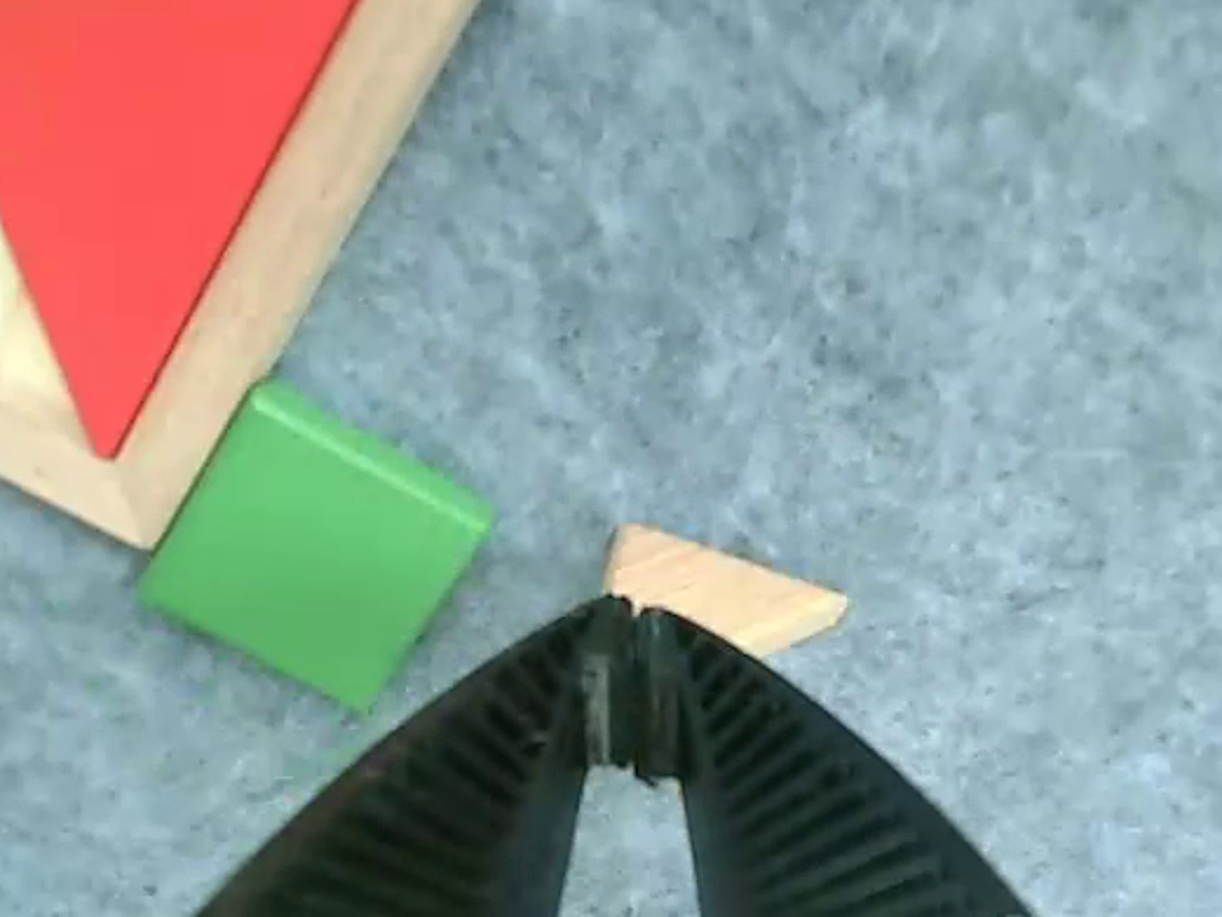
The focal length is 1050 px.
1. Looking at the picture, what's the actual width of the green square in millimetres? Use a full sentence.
Side to side, the width of the green square is about 34 millimetres.
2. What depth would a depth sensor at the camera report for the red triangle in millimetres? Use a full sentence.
The distance from the camera to the red triangle comes out to 120 millimetres.
